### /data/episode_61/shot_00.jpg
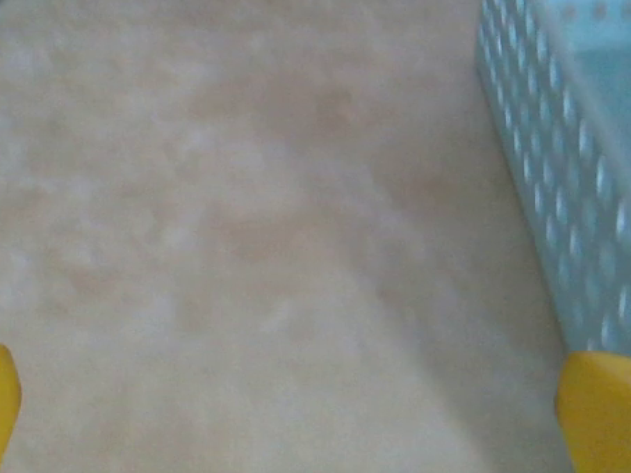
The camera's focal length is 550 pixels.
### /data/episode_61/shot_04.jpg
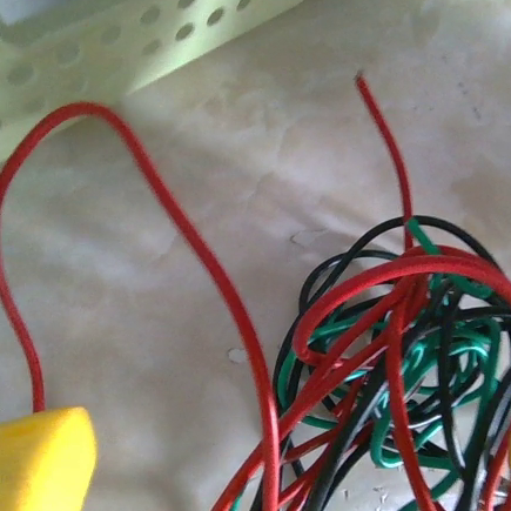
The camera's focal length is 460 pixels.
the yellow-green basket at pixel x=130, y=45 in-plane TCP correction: 57 mm left, then 71 mm up.
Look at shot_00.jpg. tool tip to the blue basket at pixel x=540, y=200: 145 mm.
